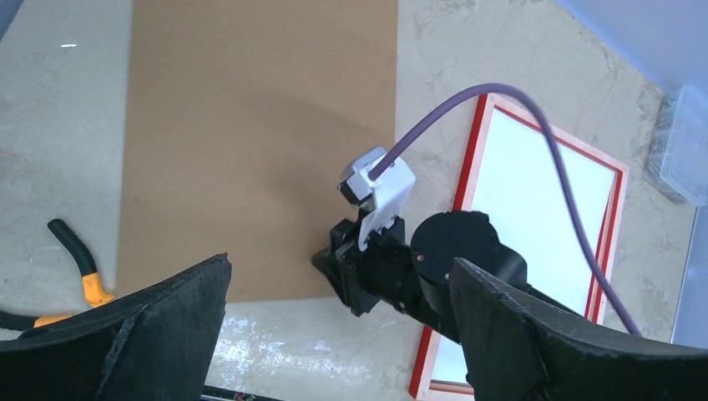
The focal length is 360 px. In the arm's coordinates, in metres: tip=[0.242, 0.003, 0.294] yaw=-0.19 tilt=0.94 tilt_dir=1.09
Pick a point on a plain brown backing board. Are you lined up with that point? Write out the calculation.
Plain brown backing board: at (261, 87)
Spot straight below the gripper: (259, 235)
Gap right in the image ≈ -0.001 m
Gap up in the image ≈ 0.170 m
Image right, in the arm's axes = (cos(yaw), sin(yaw)) = (cos(-0.19), sin(-0.19)) = (0.982, -0.189)
Image up, in the arm's axes = (-sin(yaw), cos(yaw)) = (0.189, 0.982)
Move = gap right × image right + gap up × image up = -0.001 × (0.982, -0.189) + 0.170 × (0.189, 0.982) = (0.031, 0.167) m
Target = tip + move = (0.242, 0.003) + (0.031, 0.167) = (0.273, 0.170) m
Length of the move = √(0.031² + 0.167²) = 0.170 m
Lined up (within 0.02 m)? 0.170 ≥ 0.02, so no
